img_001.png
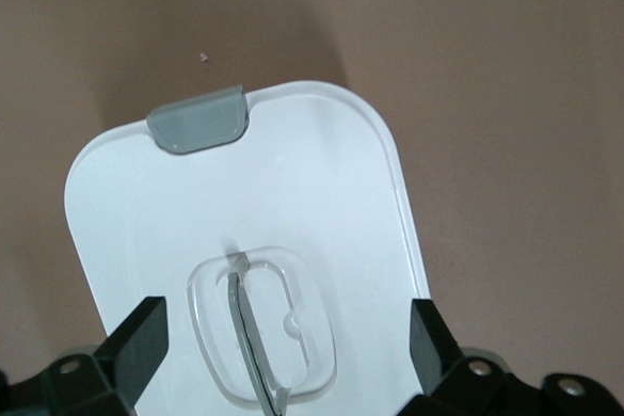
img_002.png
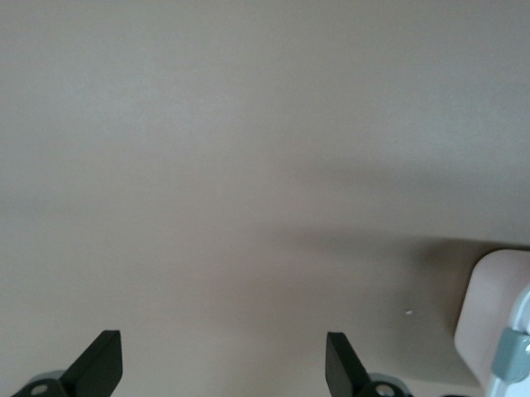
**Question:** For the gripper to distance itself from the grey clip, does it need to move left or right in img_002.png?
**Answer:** left

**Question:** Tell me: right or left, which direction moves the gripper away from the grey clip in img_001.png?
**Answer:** right

